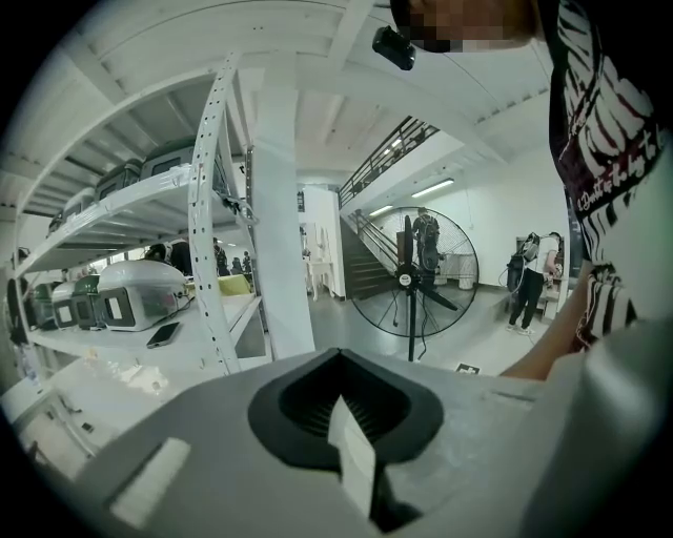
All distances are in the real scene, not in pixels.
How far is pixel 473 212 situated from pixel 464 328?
2.405 metres

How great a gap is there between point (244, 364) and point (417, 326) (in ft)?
3.740

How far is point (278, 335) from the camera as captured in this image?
0.760m

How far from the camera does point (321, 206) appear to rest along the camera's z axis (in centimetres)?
337.0

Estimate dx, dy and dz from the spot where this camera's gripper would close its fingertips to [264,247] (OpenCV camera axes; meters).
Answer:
(-0.356, -0.165, 0.600)

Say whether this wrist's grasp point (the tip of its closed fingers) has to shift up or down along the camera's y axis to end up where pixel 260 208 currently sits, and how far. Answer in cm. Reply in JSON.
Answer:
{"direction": "up", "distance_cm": 35.2}

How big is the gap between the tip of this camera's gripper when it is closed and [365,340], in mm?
1850

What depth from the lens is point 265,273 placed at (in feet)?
2.366

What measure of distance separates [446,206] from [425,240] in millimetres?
1440

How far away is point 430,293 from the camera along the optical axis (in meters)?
0.804

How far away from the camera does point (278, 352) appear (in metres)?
0.765

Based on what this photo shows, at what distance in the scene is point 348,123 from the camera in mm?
4087

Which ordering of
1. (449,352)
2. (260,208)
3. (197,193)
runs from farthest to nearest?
(449,352)
(260,208)
(197,193)

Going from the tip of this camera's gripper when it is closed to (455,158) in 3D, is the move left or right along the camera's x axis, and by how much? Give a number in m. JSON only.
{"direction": "right", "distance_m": 1.857}

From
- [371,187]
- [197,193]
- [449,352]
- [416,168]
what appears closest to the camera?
[197,193]

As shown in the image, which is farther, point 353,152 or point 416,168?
point 353,152

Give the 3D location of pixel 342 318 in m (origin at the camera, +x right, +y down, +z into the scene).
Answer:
(0.067, 0.735, 2.364)

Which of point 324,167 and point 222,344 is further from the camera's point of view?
point 324,167

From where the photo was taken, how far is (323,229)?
10.945 feet

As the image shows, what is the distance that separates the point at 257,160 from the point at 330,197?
7.698 feet

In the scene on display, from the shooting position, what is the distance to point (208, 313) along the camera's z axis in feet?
0.928

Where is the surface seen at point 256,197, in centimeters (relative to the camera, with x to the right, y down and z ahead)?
(-39.2, -35.6, 67.2)

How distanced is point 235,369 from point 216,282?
0.216 metres

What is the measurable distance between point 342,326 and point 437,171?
356.5 centimetres

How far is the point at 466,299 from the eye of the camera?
232.8 centimetres

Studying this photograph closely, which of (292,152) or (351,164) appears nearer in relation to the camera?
(292,152)

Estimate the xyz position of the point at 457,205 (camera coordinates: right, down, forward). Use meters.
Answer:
(2.608, -1.429, 2.825)
